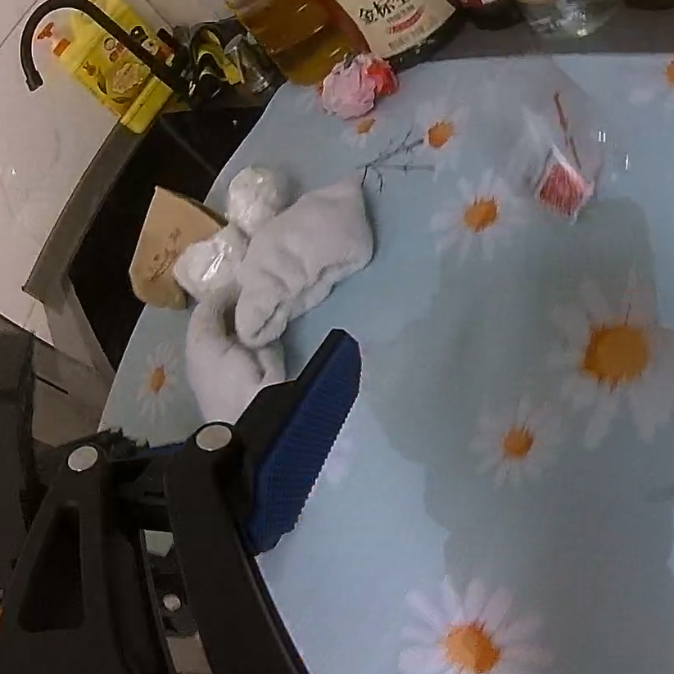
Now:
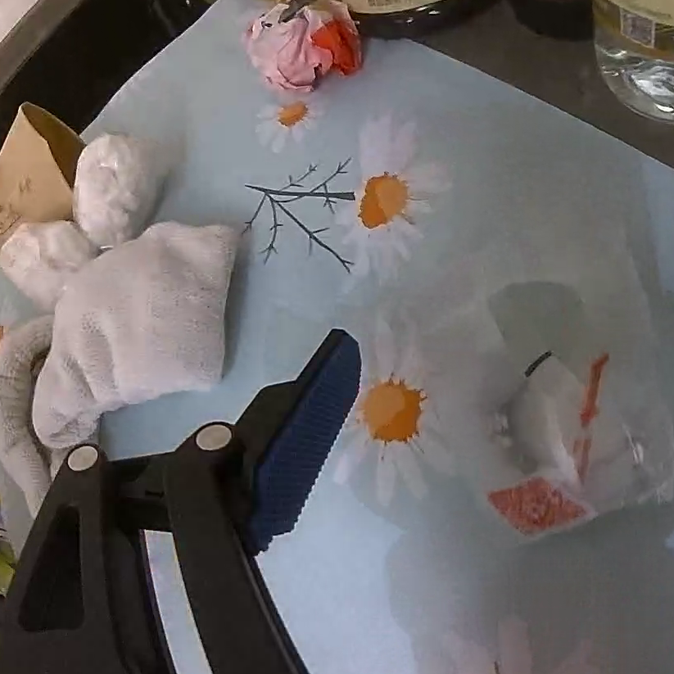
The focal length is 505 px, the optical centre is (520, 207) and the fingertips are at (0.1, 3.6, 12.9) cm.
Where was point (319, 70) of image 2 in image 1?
[376, 90]
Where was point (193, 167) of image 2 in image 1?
[306, 179]
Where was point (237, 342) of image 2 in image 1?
[378, 230]
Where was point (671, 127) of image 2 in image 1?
[582, 37]
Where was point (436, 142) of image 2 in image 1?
[459, 98]
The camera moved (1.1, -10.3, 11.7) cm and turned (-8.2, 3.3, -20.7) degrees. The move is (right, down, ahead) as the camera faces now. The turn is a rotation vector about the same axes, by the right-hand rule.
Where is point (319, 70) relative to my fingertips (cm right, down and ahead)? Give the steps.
Match in image 1: (376, 90)
Lens distortion: significant, but it mostly cancels in the depth
Without the rotation = (376, 90) rotated by (8.2, -3.3, 20.7) degrees = (404, -43)
Disparity in y = -43 - 70 = -113 px
Pixels from centre = -43 - 207 = -250 px
Depth = (focal length · move down - pixels from centre · move ahead) / disparity = (505 · (-10.3) - (-250) · 11.7) / (-113) = (-5201.5 - (-2925)) / (-113) = -2276.5 / (-113) = 20.1 cm
Right of the camera ≈ -8.8 cm
Down from the camera ≈ -6.0 cm
Offset = (right, down, depth) - fingertips = (-8.8, -6.0, 20.1) - (0.1, 3.6, 12.9) = (-8.9, -9.6, 7.2) cm
Between the fingers? no
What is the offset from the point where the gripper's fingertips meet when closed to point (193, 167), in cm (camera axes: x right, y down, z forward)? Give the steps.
Match in image 1: (306, 179)
Lens distortion: significant, but it mostly cancels in the depth
Without the rotation = (306, 179) rotated by (8.2, -3.3, 20.7) degrees = (303, 21)
Disparity in y = 21 - 167 = -146 px
Pixels from centre = 21 - 207 = -186 px
Depth = (focal length · move down - pixels from centre · move ahead) / disparity = (505 · (-10.3) - (-186) · 11.7) / (-146) = (-5201.5 - (-2176.2)) / (-146) = -3025.3 / (-146) = 20.7 cm
Right of the camera ≈ -15.9 cm
Down from the camera ≈ -2.0 cm
Offset = (right, down, depth) - fingertips = (-15.9, -2.0, 20.7) - (0.1, 3.6, 12.9) = (-16.0, -5.6, 7.8) cm
Between the fingers? no
